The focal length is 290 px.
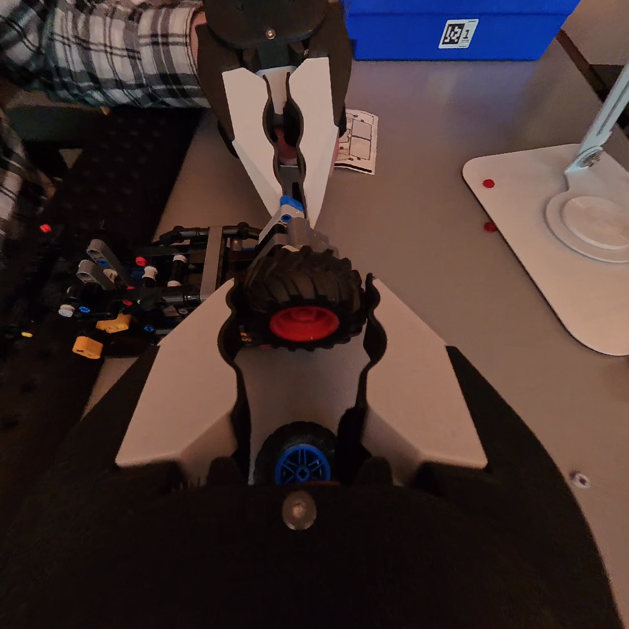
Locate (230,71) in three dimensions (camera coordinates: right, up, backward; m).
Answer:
(-0.050, 0.145, -0.168)

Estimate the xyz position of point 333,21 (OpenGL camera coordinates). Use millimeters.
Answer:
(11, 173, -168)

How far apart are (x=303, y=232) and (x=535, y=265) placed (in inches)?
8.74

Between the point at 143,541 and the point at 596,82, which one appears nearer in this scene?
the point at 143,541

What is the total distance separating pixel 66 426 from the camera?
0.595 feet

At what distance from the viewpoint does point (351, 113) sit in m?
0.347

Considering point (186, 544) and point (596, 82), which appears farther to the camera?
point (596, 82)

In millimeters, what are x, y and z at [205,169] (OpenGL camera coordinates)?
(-117, 156, -304)

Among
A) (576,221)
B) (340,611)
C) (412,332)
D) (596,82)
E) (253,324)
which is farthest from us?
(596,82)

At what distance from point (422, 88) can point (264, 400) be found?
1.446 feet

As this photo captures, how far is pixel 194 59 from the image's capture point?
0.251 meters

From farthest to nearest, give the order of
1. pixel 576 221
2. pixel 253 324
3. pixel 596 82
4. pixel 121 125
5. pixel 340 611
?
pixel 596 82 → pixel 121 125 → pixel 576 221 → pixel 253 324 → pixel 340 611

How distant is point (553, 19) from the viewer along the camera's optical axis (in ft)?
1.237

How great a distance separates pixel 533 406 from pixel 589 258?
0.152m

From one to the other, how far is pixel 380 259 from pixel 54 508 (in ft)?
0.812

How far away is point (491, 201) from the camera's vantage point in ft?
0.953

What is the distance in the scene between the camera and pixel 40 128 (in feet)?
1.481

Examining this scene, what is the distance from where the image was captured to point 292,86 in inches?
6.63

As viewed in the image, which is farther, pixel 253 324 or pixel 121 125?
pixel 121 125

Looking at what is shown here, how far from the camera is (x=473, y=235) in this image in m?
0.275

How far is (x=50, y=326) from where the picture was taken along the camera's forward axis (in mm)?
198

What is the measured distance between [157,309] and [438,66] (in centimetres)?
50.1
